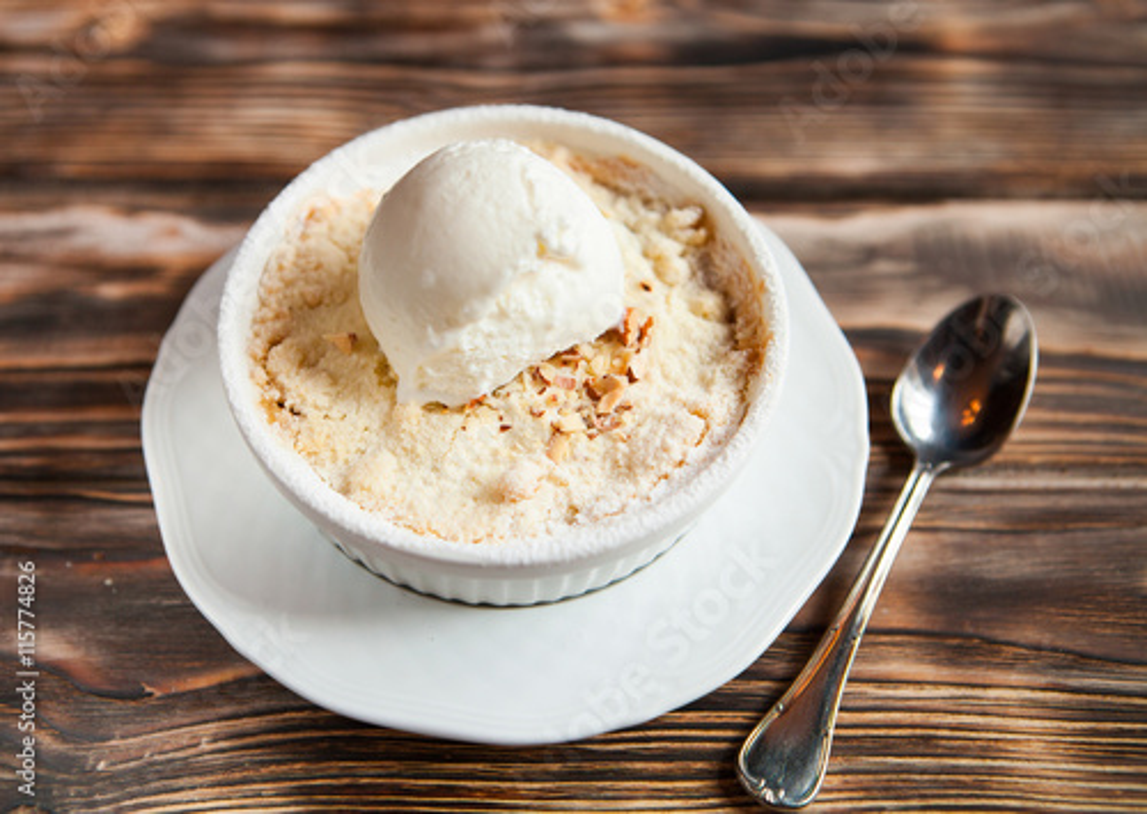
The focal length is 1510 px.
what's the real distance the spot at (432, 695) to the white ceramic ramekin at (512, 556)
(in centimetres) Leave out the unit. 3.6
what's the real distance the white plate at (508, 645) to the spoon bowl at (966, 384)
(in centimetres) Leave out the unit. 13.8
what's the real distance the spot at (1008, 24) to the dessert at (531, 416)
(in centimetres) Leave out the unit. 24.1
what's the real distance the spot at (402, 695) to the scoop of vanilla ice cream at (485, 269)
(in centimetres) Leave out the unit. 8.8
